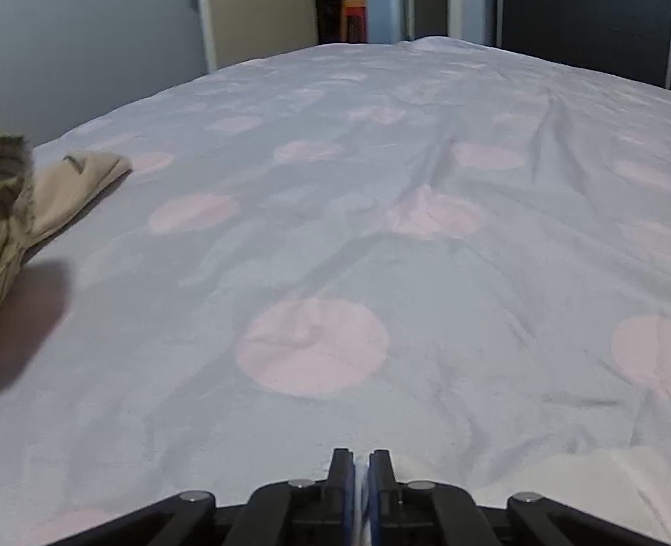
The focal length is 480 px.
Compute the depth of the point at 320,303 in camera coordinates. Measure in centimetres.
About 25.8 cm.
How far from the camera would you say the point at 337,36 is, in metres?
About 3.568 m.
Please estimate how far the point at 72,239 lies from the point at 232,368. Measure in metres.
About 0.230 m.
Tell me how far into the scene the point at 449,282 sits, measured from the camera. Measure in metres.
About 0.267 m.
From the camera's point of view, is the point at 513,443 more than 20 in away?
No.
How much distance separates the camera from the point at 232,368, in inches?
About 8.7 in.
